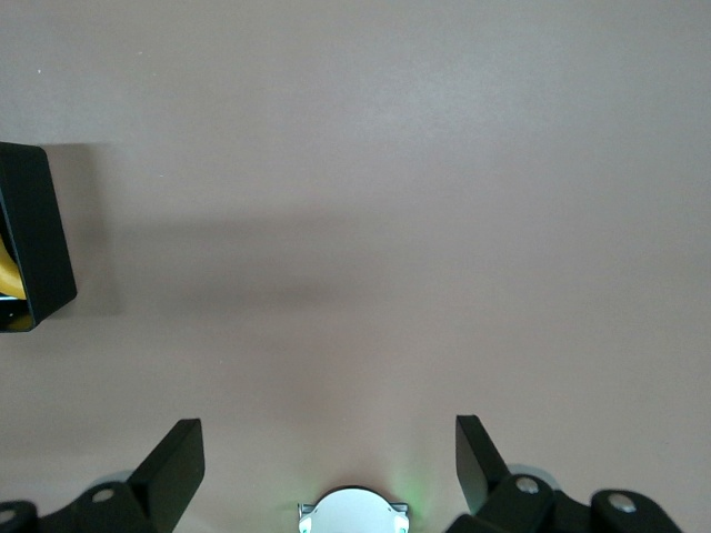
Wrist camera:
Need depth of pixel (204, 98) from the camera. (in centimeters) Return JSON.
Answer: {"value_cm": 56.7}
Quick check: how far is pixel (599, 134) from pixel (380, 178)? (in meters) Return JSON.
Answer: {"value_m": 0.296}
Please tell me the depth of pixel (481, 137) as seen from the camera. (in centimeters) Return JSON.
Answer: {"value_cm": 57.2}
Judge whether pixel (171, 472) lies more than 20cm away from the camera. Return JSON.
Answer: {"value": false}
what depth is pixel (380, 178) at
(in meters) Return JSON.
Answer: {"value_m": 0.590}
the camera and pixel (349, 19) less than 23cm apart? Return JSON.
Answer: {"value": false}
